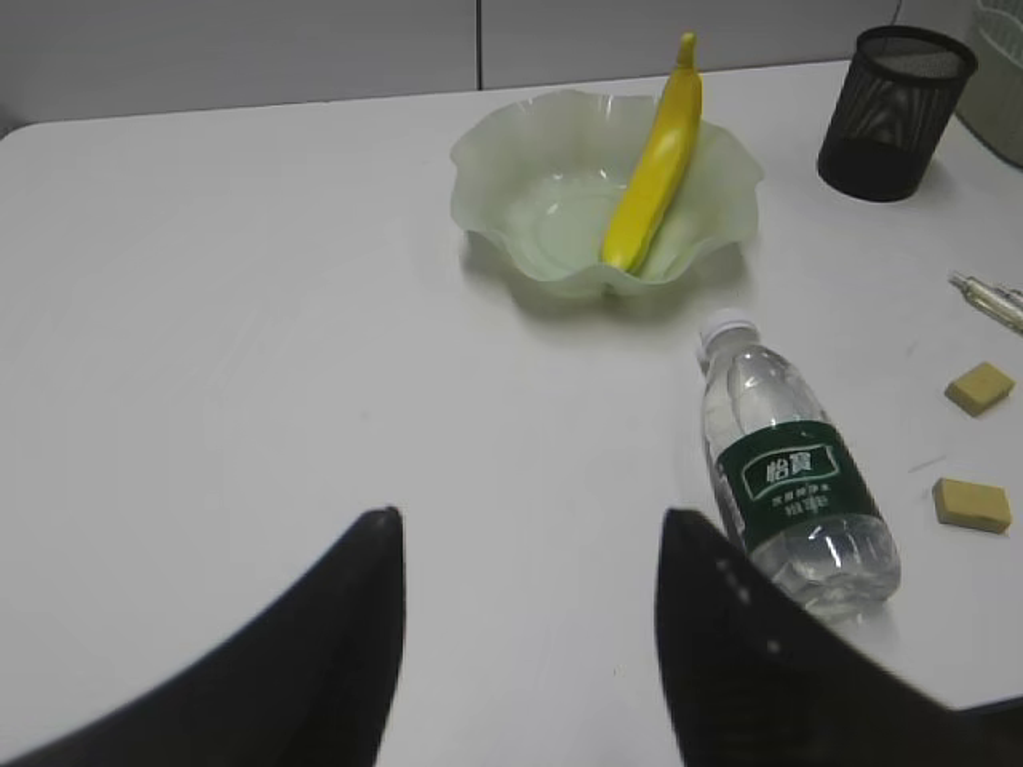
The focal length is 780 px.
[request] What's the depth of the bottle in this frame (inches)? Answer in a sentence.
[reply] From the look of it, the bottle is 14.3 inches from the camera.
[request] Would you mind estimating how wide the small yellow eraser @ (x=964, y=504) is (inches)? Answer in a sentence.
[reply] A gripper closing on the small yellow eraser @ (x=964, y=504) needs an opening of about 0.9 inches.
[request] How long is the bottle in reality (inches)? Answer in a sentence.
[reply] The physical length of the bottle comes to roughly 6.7 inches.
